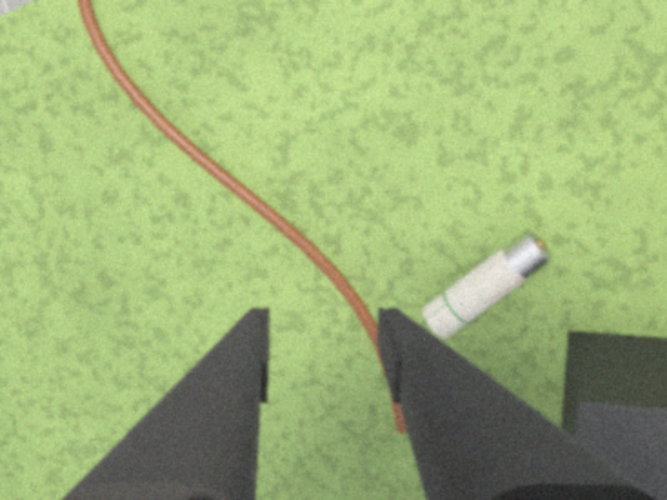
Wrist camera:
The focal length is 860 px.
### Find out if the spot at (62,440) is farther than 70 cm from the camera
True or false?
False

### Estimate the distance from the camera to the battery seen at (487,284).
From the viewpoint of this photo, the battery seen at (487,284) is 31.6 cm away.

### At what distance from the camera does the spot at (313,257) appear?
From the viewpoint of this photo, the spot at (313,257) is 33.6 cm away.

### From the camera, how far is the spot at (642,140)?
From the viewpoint of this photo, the spot at (642,140) is 30.2 cm away.

